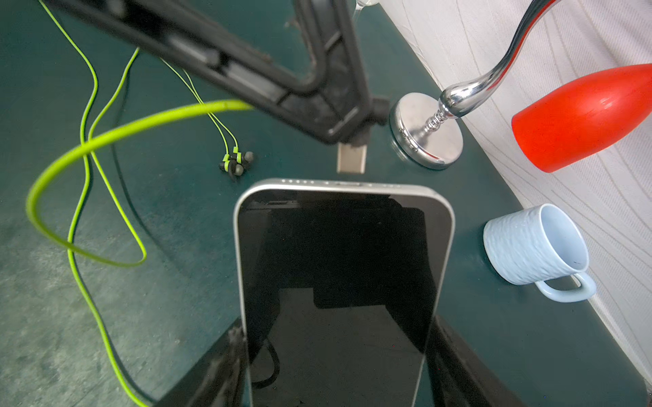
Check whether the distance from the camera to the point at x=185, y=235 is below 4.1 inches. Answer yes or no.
no
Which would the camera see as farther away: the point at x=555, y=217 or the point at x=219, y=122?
the point at x=555, y=217
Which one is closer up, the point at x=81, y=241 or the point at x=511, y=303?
the point at x=81, y=241
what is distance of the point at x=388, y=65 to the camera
19.9 inches
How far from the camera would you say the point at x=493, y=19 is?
18.1 inches
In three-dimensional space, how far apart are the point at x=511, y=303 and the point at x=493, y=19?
19.9 inches
